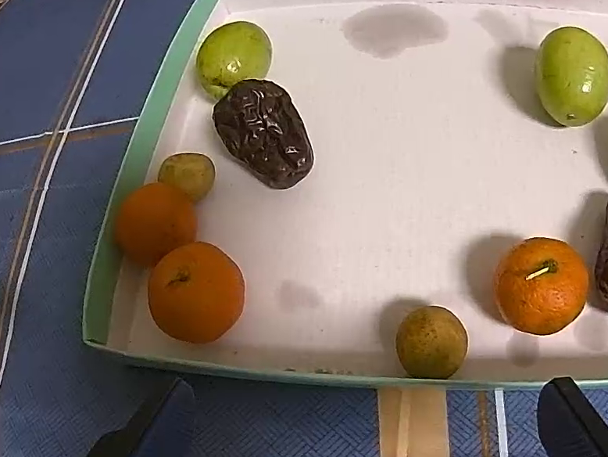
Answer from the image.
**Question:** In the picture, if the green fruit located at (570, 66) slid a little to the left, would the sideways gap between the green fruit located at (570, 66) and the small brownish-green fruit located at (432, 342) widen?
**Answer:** no

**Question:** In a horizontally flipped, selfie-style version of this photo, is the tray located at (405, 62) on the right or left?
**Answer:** left

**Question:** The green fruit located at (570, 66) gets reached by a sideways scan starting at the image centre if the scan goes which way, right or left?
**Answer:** right

